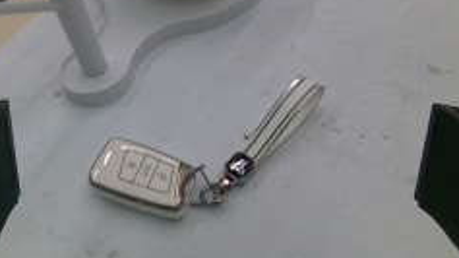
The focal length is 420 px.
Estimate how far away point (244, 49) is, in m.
0.339
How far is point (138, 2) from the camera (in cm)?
37.7
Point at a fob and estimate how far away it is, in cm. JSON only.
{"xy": [142, 177], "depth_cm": 25.8}
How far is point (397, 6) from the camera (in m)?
0.347
